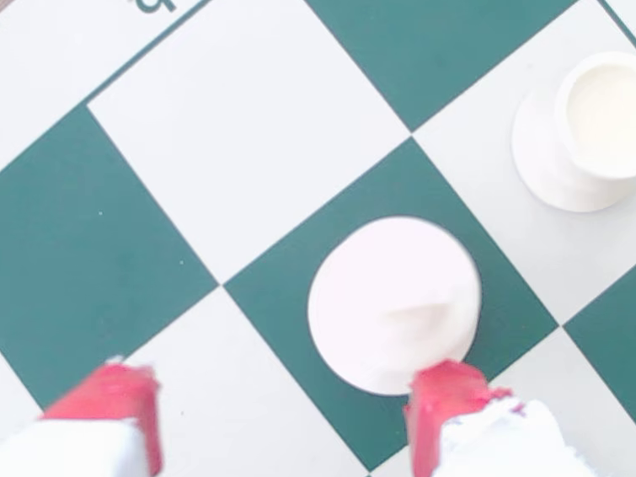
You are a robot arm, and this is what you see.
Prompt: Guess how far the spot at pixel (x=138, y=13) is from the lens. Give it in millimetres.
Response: About 165mm

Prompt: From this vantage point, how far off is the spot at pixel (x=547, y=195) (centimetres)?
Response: About 15.3cm

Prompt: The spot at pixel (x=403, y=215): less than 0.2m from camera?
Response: Yes

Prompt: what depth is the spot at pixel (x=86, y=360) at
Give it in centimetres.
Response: About 16.5cm

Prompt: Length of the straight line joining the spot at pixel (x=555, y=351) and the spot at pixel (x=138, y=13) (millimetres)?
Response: About 86mm

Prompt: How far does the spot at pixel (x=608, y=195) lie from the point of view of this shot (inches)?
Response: About 5.9in

